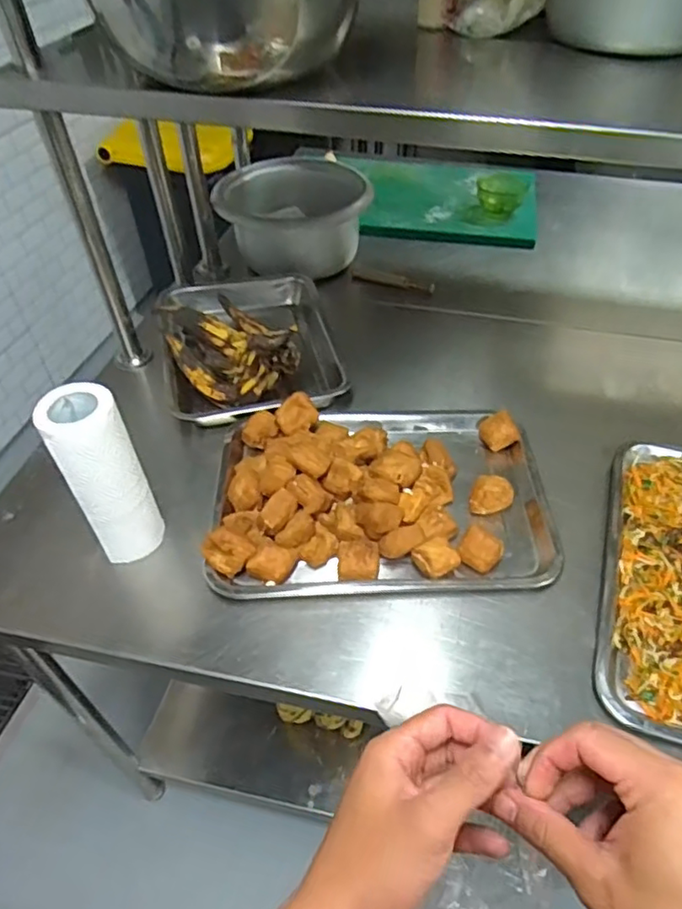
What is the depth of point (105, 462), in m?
0.644
